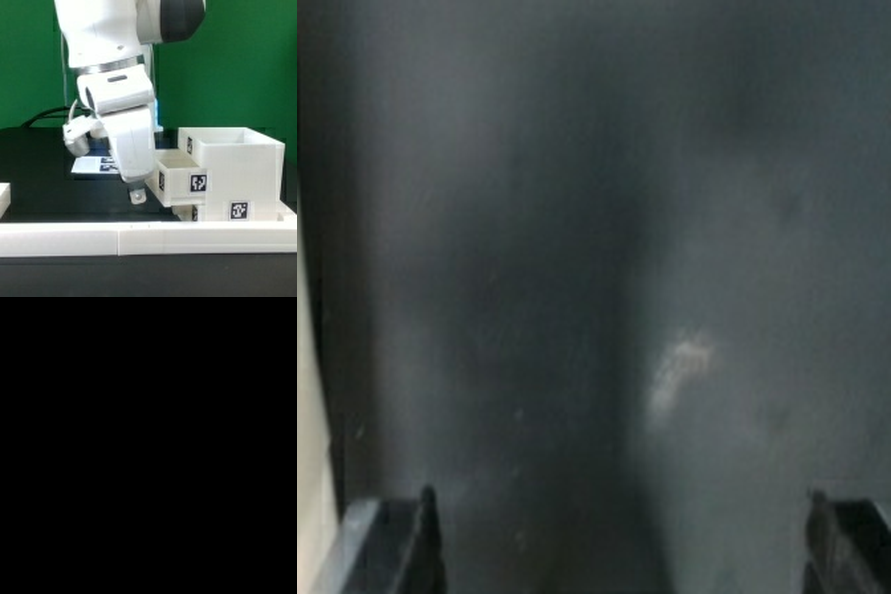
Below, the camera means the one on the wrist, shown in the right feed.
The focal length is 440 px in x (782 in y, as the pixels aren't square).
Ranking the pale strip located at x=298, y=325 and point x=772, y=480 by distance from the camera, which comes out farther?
I think point x=772, y=480.

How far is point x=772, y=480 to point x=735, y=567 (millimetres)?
approx 23 millimetres

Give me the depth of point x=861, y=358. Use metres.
Looks like 0.125 metres.

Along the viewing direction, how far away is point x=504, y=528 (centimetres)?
13.9 centimetres or so.

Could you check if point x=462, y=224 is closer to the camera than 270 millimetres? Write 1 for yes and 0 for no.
1

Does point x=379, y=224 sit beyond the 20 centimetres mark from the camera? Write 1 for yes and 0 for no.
0

